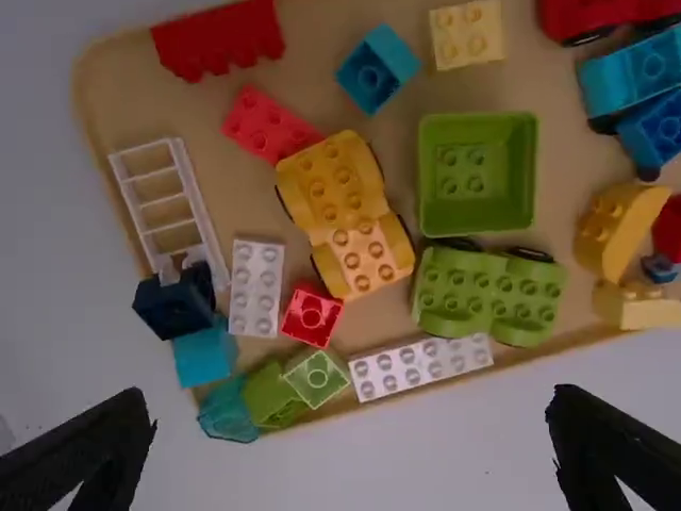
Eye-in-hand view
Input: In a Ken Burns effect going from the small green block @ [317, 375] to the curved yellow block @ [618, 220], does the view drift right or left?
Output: right
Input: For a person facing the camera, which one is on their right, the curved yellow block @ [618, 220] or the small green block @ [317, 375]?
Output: the small green block
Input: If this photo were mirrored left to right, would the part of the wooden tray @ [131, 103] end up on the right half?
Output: yes
